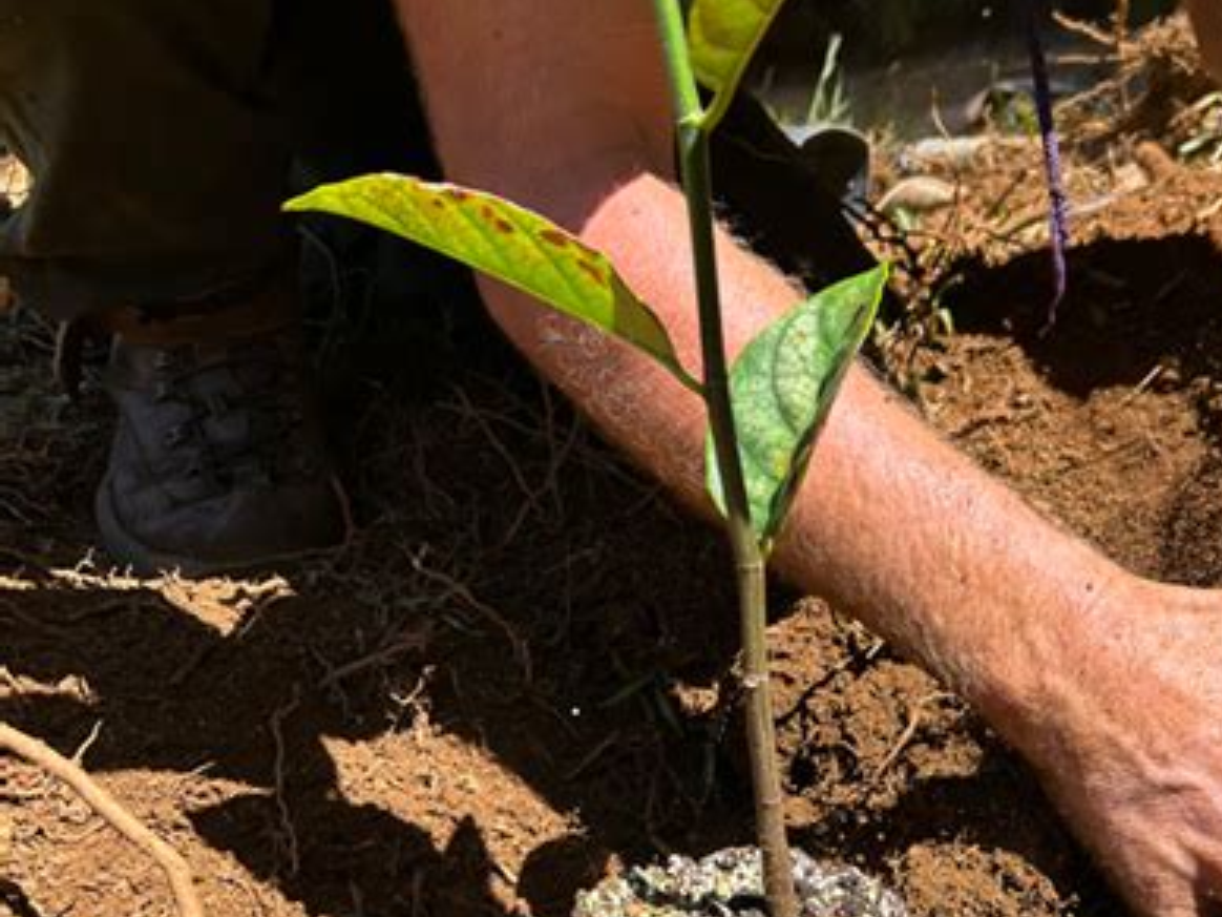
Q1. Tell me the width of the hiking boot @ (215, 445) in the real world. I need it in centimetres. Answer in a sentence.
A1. I'd estimate 10.5 cm.

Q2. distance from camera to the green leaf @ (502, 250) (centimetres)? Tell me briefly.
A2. 94.2 cm from the camera.

